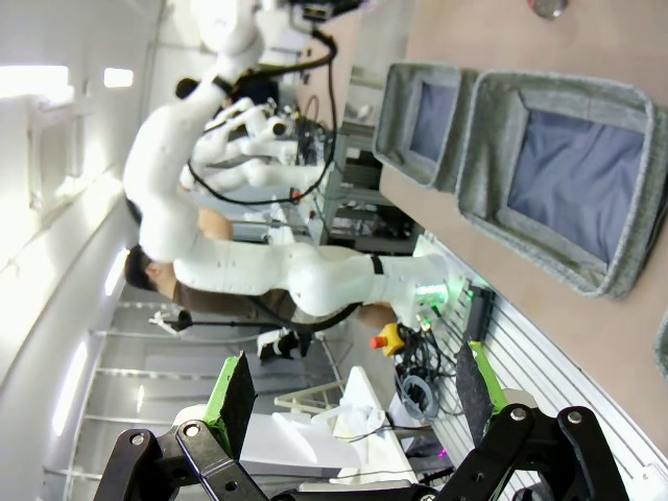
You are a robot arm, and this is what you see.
<question>Point (38,412) is it farther from camera than point (75,214)? (Y/N)</question>
<answer>N.</answer>
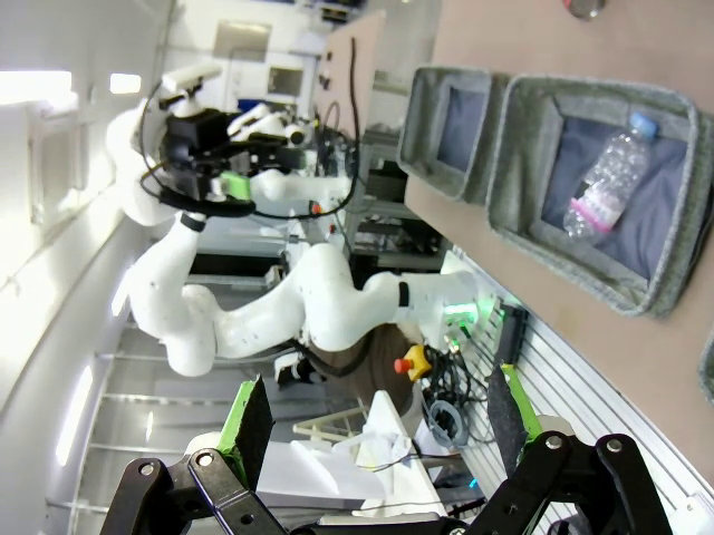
<question>Point (576,144) is it farther from camera than point (223,275)? (Y/N)</question>
<answer>N.</answer>
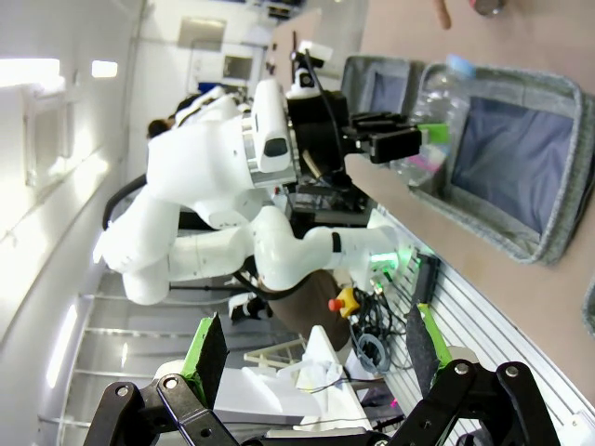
<question>Point (300,67) is it farther from camera than point (200,53)? (Y/N)</question>
<answer>N.</answer>
